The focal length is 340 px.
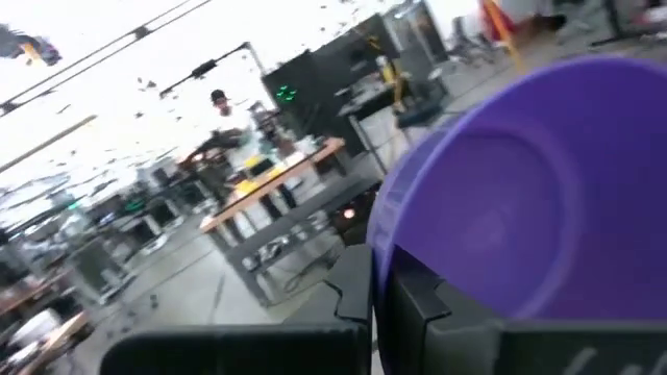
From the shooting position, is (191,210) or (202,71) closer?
(202,71)

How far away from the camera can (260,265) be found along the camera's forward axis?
9.277 feet

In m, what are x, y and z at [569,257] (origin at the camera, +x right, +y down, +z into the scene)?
(0.099, 0.029, 0.142)

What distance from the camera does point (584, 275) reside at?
0.14 meters

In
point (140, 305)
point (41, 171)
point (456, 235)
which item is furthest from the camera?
point (140, 305)

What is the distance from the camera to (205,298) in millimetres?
3397

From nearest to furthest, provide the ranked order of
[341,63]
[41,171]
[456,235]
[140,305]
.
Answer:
1. [456,235]
2. [341,63]
3. [41,171]
4. [140,305]

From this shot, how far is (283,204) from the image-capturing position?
3064mm

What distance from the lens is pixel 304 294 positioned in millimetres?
2584

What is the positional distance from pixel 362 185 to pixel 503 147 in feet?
7.81

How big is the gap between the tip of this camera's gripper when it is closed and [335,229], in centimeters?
236.9

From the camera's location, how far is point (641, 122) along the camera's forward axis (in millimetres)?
118

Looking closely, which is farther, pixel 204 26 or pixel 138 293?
pixel 138 293

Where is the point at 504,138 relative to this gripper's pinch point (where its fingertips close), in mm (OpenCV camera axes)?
(56, -40, 21)

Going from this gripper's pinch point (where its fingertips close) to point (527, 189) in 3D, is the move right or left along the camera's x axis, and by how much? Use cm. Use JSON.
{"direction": "right", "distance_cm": 6.9}

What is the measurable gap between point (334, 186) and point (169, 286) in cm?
282.9

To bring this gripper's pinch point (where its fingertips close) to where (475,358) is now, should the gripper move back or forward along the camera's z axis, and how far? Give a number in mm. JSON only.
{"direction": "back", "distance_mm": 68}

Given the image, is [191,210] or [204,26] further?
[191,210]

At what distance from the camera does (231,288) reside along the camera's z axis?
3312 millimetres

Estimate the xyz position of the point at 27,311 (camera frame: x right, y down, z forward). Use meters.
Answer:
(-3.550, 1.393, 3.845)

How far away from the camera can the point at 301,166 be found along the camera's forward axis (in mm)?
2496

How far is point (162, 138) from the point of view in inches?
140.57

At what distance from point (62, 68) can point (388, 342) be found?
426.4 cm

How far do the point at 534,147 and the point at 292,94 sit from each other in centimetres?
278.1

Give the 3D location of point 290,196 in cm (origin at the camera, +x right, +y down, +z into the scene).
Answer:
(-39.4, 4.6, 290.4)

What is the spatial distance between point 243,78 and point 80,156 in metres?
2.00

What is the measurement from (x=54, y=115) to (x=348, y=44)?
3.18m
